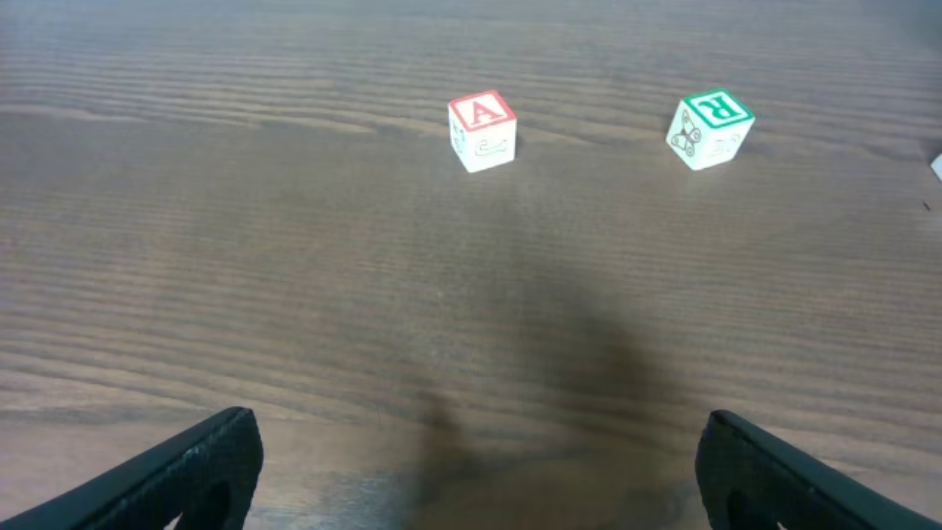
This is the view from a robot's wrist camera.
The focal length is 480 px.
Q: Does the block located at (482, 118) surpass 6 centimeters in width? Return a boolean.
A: false
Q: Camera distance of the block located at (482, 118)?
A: ~0.258 meters
